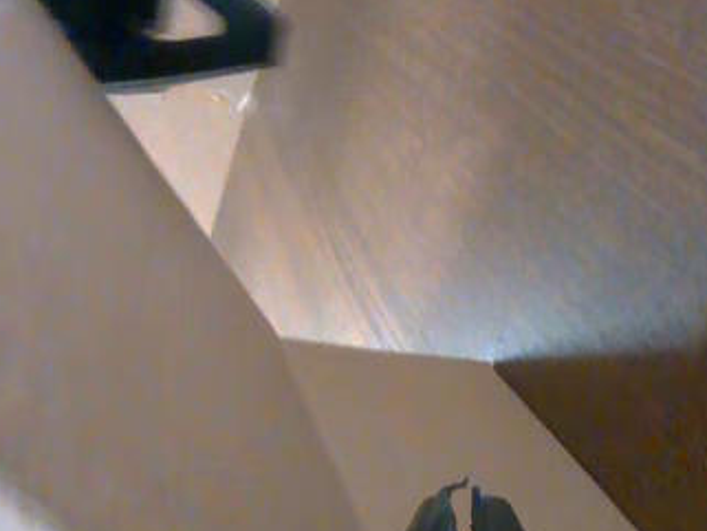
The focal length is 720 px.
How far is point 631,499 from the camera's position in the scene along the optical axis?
0.23m

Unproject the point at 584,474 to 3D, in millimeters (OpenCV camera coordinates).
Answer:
(82, 75, 245)

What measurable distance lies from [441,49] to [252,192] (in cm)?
38.3

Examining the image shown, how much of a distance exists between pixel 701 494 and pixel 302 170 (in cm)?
47.0

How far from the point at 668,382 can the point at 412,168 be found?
0.23 m

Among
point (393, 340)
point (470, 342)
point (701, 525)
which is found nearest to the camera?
point (701, 525)

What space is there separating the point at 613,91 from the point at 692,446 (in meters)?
0.14

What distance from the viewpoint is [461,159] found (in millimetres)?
371

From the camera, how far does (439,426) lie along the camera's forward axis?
0.794ft

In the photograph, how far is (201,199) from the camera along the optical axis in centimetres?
89.8

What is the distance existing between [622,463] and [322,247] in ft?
1.12

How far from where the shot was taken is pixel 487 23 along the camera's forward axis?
0.37 meters

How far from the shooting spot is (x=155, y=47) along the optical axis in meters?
0.22

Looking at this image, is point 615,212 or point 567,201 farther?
point 567,201

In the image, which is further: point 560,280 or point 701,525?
point 560,280

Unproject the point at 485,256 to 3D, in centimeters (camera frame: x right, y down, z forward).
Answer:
(6.3, -0.4, 33.2)

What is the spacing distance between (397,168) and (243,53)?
23.9 centimetres

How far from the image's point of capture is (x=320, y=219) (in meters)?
0.56

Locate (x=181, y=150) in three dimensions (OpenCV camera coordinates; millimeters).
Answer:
(-192, -131, 861)

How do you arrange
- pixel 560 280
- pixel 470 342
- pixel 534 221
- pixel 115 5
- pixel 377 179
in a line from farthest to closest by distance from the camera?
pixel 377 179 → pixel 470 342 → pixel 534 221 → pixel 560 280 → pixel 115 5

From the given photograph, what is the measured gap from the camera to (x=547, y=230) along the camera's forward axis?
292mm

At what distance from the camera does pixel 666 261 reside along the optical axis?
0.23 meters

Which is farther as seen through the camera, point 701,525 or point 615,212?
point 615,212
